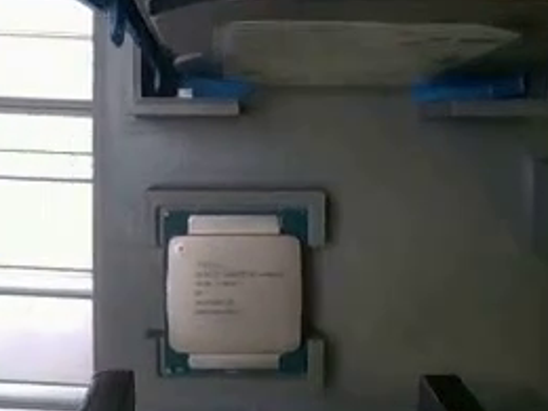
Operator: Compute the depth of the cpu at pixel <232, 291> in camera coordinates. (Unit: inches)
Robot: 10 in.
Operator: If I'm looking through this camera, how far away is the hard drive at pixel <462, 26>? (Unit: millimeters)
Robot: 155 mm.
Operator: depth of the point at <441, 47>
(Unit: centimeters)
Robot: 18 cm.
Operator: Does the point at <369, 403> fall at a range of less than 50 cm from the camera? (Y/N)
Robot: Y.
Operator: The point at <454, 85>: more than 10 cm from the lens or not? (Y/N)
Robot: Y.
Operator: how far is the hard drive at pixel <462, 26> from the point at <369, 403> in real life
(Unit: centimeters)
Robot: 16 cm.
